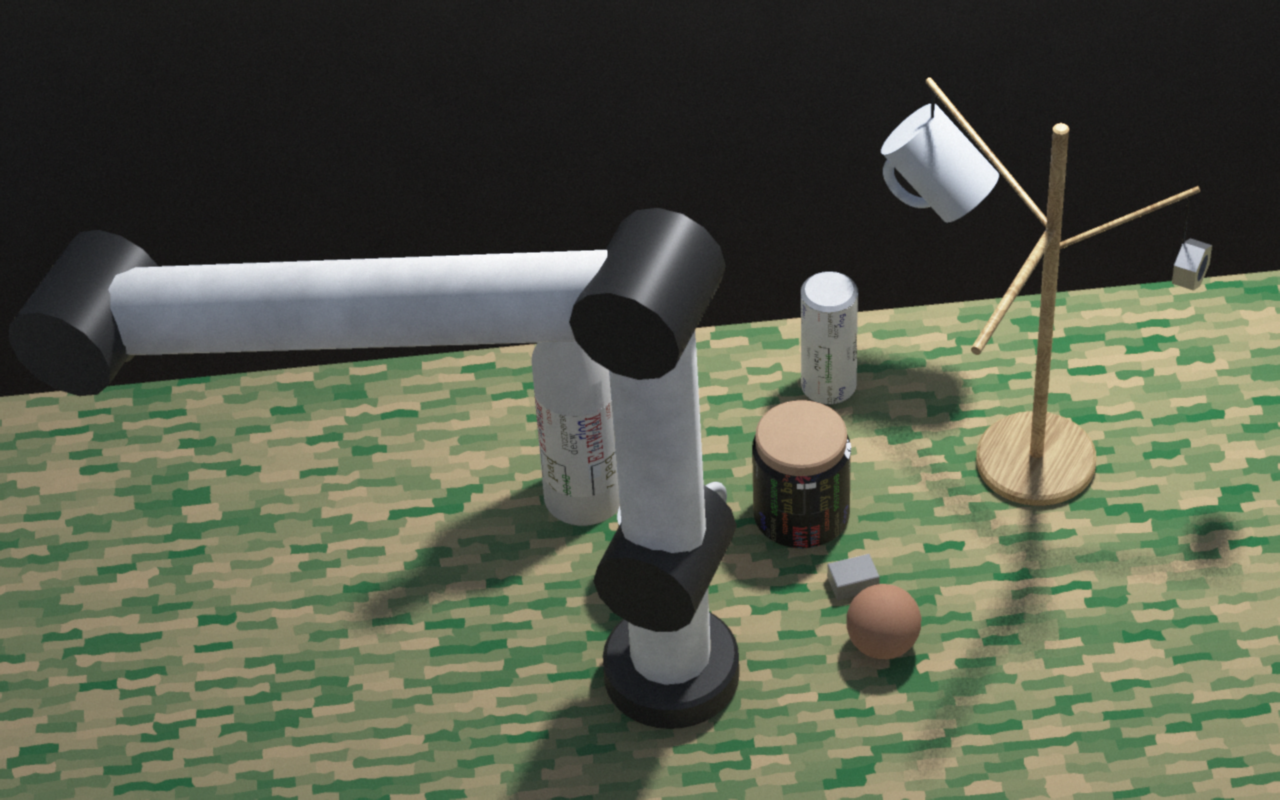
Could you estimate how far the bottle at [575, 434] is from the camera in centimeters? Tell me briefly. The distance between the lens and the bottle at [575, 434] is 292 cm.
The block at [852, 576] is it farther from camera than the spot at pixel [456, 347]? No.
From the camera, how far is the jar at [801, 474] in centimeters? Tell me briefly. Relative to the camera, the jar at [801, 474] sits at a depth of 291 cm.
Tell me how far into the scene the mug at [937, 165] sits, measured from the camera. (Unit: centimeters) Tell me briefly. The z-distance from the camera to the mug at [937, 165] is 293 cm.
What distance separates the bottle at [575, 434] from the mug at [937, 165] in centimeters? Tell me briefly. The estimated distance from the mug at [937, 165] to the bottle at [575, 434] is 41 cm.
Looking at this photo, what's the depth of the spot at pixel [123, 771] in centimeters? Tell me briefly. Measured from the camera, the spot at pixel [123, 771] is 284 cm away.
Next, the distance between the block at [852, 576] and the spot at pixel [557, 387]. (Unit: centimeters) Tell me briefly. The block at [852, 576] and the spot at pixel [557, 387] sit about 32 cm from each other.
